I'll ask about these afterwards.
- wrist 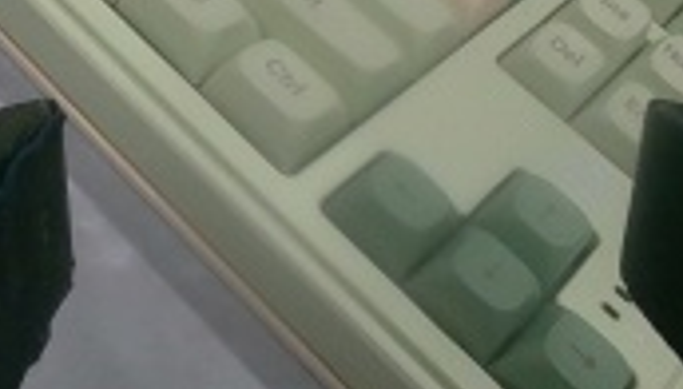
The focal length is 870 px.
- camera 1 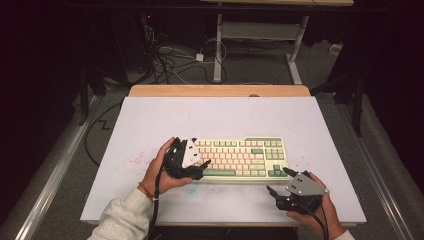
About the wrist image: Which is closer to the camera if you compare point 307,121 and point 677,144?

point 677,144

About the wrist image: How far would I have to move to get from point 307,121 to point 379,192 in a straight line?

about 1.7 cm

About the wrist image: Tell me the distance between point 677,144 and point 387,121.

about 7.4 cm

